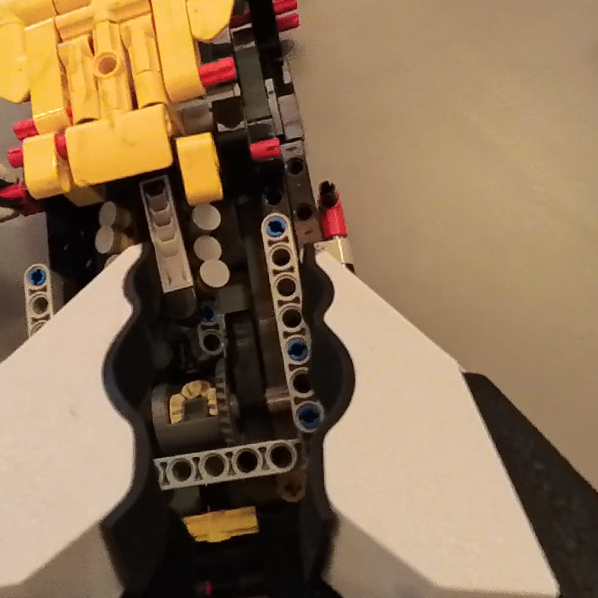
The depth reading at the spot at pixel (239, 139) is 0.143 metres.
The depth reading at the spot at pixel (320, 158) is 0.197 metres.
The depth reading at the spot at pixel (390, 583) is 0.066 metres.
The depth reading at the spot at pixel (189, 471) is 0.138 metres.
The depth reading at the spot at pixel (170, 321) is 0.141 metres.
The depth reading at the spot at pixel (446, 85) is 0.198 metres.
